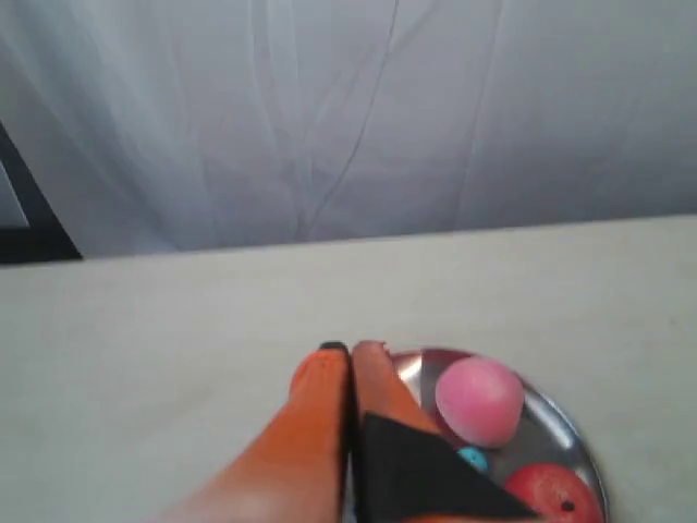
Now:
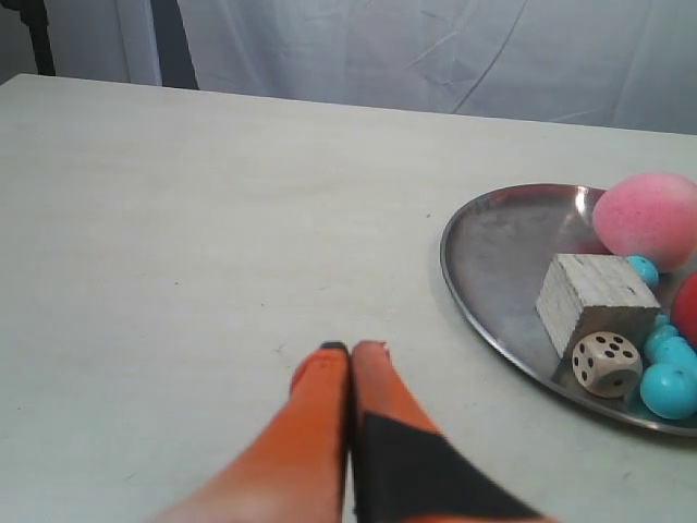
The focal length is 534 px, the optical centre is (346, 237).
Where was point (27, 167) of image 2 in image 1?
out of view
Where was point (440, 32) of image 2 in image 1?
[294, 148]
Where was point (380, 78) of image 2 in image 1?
[243, 191]
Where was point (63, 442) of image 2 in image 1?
out of view
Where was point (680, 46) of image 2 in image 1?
[509, 140]
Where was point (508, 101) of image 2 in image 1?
[367, 194]
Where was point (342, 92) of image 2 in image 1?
[207, 205]
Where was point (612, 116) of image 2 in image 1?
[460, 196]
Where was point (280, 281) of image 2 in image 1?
out of view
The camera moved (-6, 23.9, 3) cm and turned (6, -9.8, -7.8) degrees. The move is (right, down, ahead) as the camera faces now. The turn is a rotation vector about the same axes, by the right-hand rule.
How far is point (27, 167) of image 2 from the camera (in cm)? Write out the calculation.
In image 1: out of view, so can't triangulate
Estimated depth ≈ 49.7 cm
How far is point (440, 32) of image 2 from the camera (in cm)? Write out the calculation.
In image 1: (294, 148)
Lens distortion: small
Without the rotation = (294, 148) rotated by (-6, 9.8, 7.8) degrees = (394, 205)
Shift in y = 205 − 32 = 173 px
Pixels from centre = 205 − 237 = -32 px
Depth = (focal length × move down − pixels from centre × move ahead) / shift = (534 × 23.9 − (-32) × 3) / 173 = (12762.6 − (-96)) / 173 = 12858.6 / 173 = 74.3 cm
